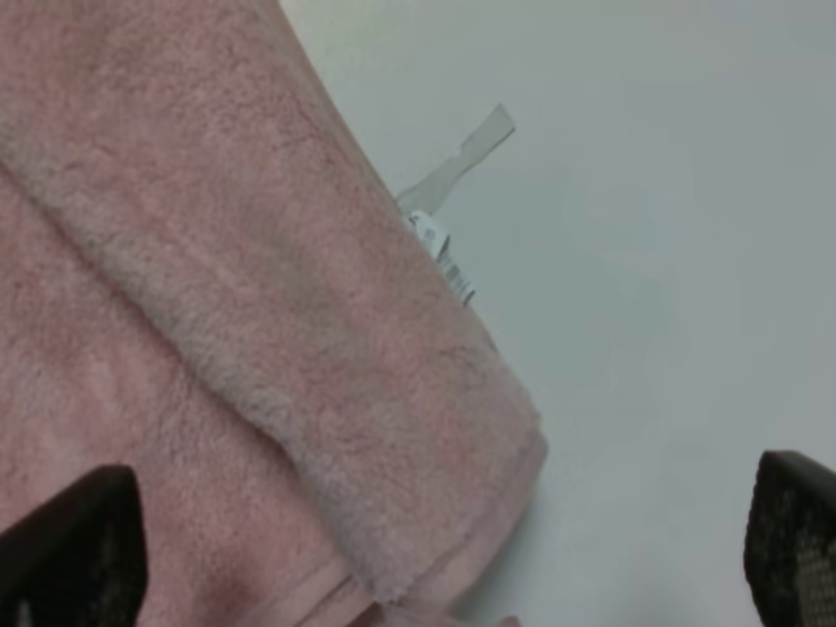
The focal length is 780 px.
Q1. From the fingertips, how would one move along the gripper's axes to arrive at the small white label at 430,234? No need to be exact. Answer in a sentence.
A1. In the tool frame, the small white label at 430,234 is offset from the fingertips by 0 cm left, 2 cm up and 10 cm forward.

